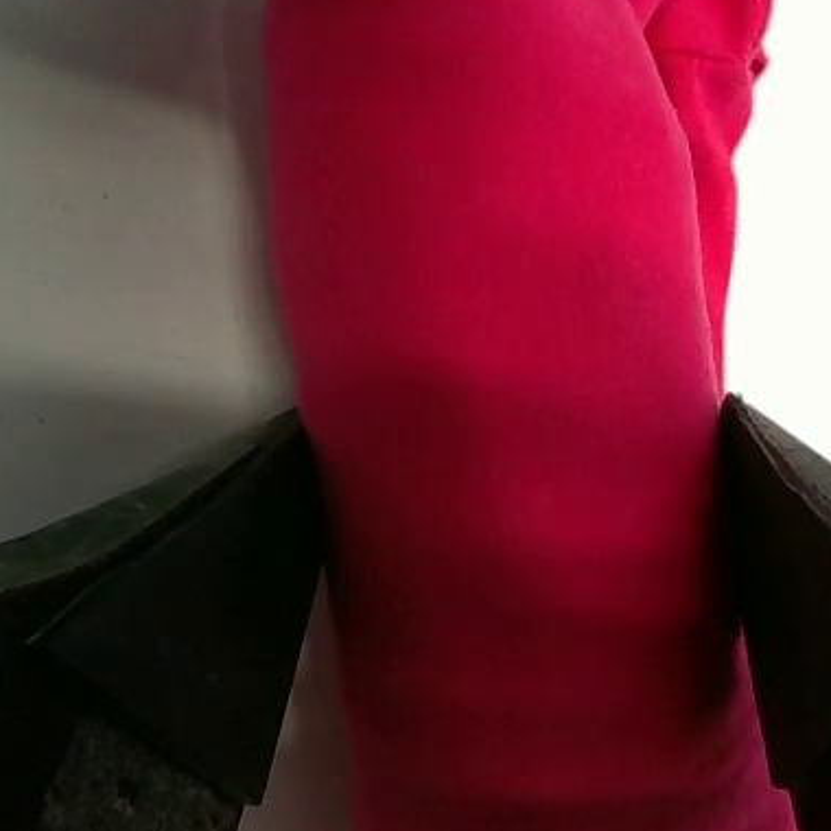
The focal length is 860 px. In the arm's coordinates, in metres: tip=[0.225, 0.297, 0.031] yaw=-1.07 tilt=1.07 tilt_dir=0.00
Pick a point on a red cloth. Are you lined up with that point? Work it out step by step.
Red cloth: pixel (510, 71)
Spot straight below the gripper: (508, 428)
Gap right in the image ≈ -0.021 m
Gap up in the image ≈ 0.053 m
Image right, in the arm's axes = (cos(yaw), sin(yaw)) = (cos(-1.07), sin(-1.07)) = (0.480, -0.877)
Image up, in the arm's axes = (-sin(yaw), cos(yaw)) = (0.877, 0.480)
Move = gap right × image right + gap up × image up = -0.021 × (0.480, -0.877) + 0.053 × (0.877, 0.480) = (0.036, 0.044) m
Target = tip + move = (0.225, 0.297) + (0.036, 0.044) = (0.261, 0.341) m
Distance to move = √(0.036² + 0.044²) = 0.057 m
Lined up (within 0.02 m)? 0.057 ≥ 0.02, so no
